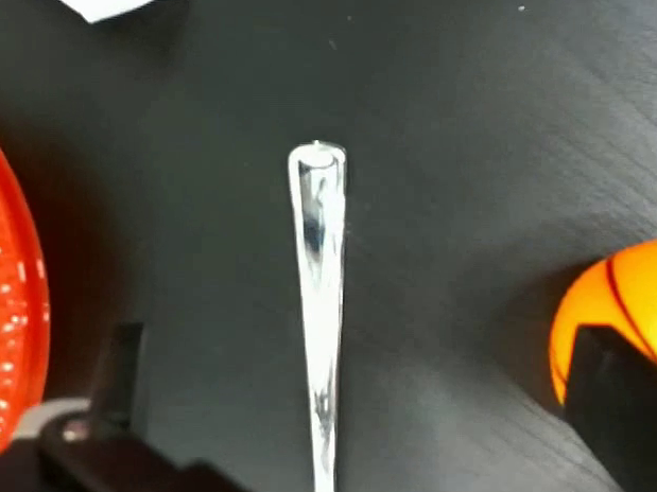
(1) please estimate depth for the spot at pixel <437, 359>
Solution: 9.8 inches
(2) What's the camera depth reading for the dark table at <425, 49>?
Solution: 9.9 inches
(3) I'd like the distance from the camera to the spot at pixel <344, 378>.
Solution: 9.9 inches
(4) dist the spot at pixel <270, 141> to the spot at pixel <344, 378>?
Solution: 3.1 inches
